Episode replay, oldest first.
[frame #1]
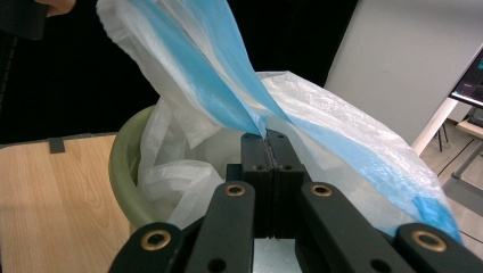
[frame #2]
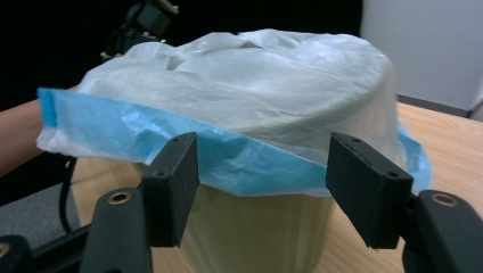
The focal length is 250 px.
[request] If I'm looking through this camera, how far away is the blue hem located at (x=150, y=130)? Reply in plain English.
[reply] Its depth is about 12.6 cm.
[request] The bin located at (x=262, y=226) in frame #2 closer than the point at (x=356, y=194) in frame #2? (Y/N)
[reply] N
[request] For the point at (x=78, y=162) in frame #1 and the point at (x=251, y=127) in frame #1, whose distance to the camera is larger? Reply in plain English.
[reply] Probably the point at (x=78, y=162) in frame #1.
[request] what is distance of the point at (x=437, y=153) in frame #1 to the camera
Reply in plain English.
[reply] Somewhere near 316.0 cm.
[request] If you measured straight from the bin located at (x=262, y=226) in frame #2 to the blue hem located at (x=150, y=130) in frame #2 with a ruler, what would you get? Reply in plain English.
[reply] I'd say 10.1 cm.
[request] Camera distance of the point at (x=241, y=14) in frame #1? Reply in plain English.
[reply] Roughly 139.8 cm.
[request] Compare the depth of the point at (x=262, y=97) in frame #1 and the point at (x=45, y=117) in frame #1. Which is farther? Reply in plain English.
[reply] The point at (x=45, y=117) in frame #1 is further.
